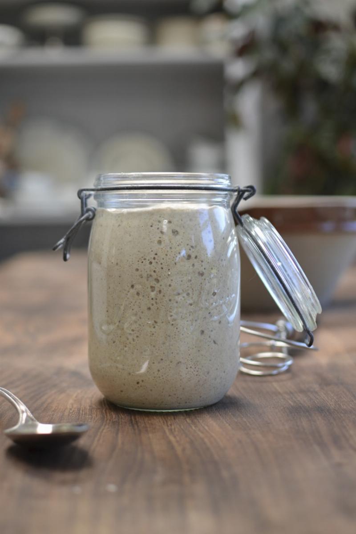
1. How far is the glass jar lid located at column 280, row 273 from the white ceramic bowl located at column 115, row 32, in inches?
77.5 in.
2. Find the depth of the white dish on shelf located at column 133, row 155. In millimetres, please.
2792 mm.
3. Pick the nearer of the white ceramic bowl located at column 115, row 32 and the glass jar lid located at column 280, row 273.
The glass jar lid.
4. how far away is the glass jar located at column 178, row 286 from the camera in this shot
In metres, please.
0.620 m.
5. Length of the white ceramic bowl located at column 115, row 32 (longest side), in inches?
6.9 in.
